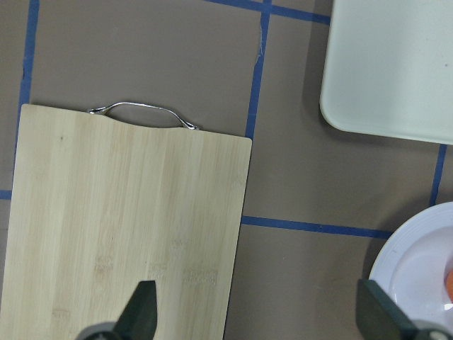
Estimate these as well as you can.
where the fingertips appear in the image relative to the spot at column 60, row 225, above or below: Below
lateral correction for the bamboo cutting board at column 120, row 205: Left: 13.0 centimetres
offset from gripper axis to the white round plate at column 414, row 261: Right: 21.3 centimetres, then down: 8.0 centimetres
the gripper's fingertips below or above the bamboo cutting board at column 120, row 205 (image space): Below
